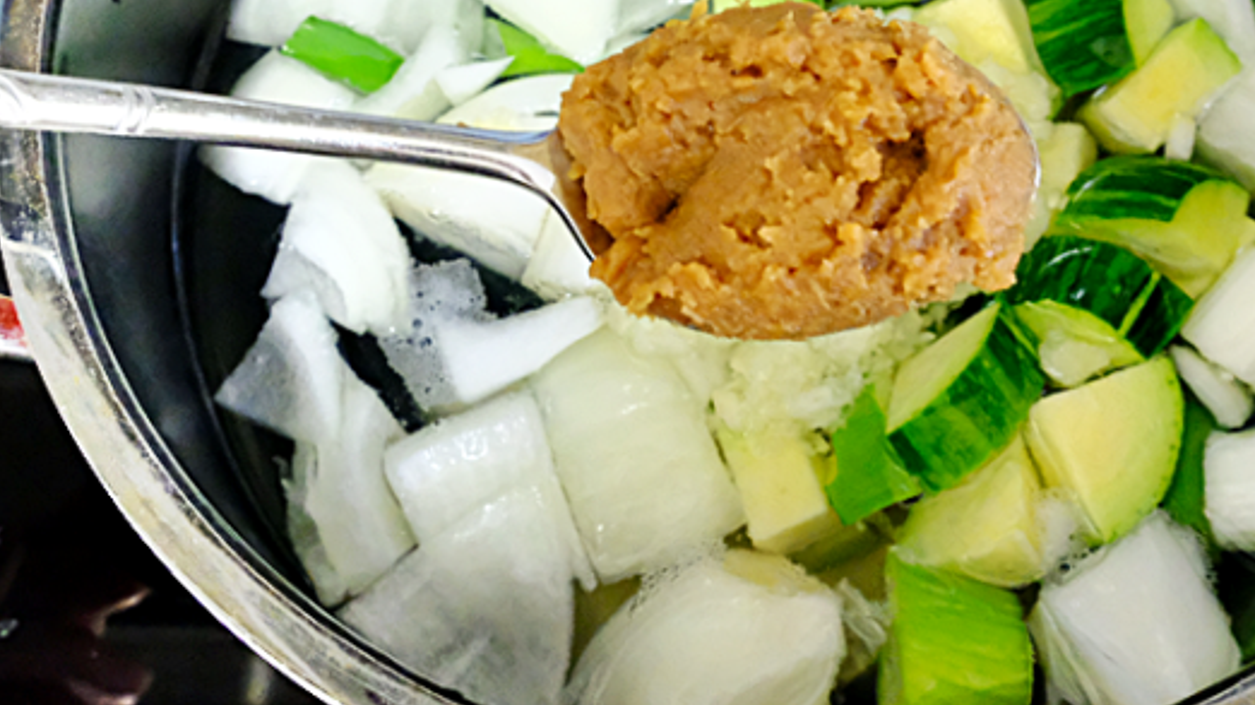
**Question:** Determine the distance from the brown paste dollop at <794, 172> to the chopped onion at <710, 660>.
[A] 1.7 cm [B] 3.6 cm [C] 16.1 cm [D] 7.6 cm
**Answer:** [D]

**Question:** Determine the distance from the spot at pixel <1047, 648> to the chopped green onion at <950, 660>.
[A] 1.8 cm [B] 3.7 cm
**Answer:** [A]

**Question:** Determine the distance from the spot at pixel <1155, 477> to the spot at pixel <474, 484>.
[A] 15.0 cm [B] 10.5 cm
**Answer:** [B]

